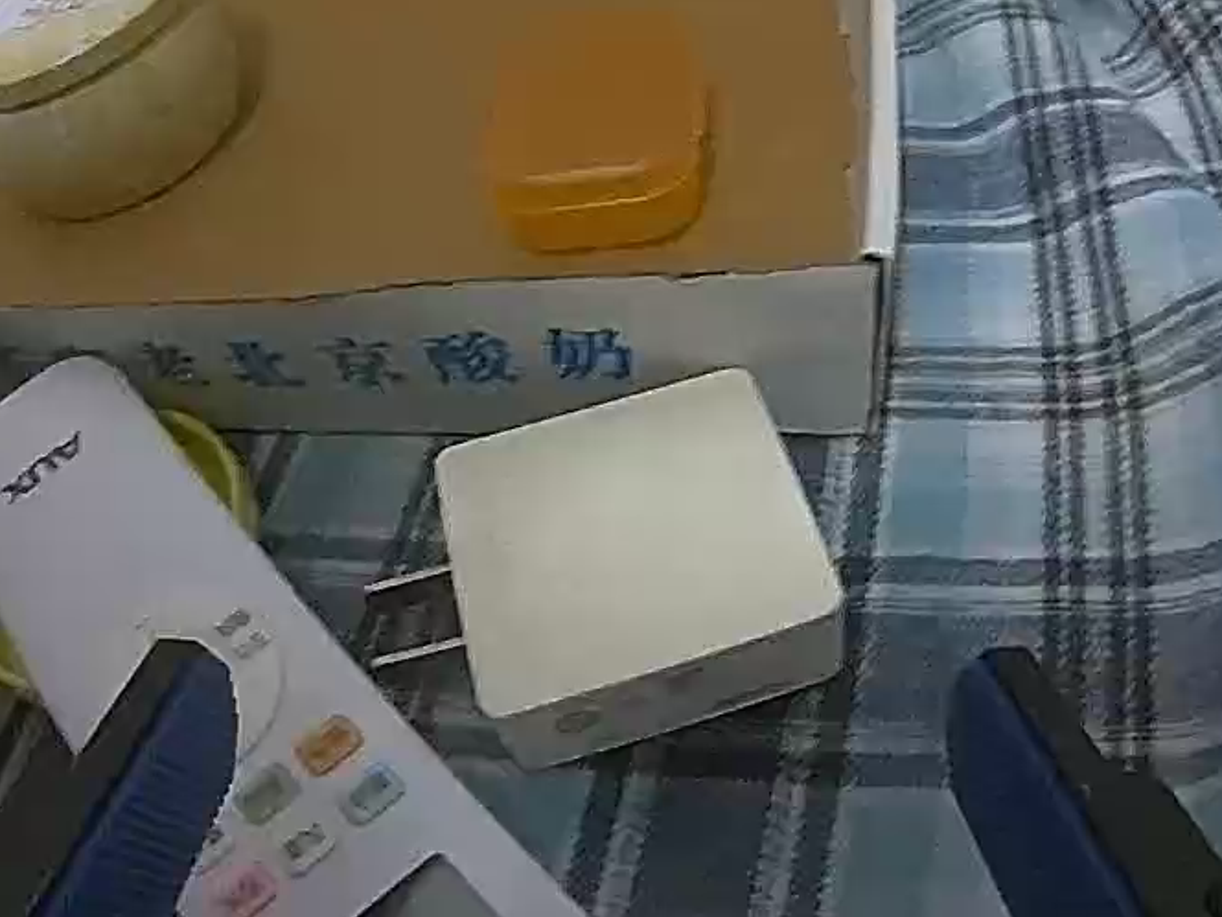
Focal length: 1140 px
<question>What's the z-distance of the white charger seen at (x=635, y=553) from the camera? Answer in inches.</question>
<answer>Maybe 5.8 in.</answer>
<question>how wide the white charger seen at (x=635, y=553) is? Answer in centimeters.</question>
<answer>Something like 4.9 cm.</answer>
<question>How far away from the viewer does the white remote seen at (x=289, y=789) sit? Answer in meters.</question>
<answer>Somewhere near 0.133 m.</answer>
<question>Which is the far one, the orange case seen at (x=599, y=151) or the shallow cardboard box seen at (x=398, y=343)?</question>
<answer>The orange case is farther.</answer>
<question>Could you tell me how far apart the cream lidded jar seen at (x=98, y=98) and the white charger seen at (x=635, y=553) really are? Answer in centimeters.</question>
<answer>Looks like 16.8 cm.</answer>
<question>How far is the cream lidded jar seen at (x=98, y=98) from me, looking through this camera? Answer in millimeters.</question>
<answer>Roughly 236 mm.</answer>
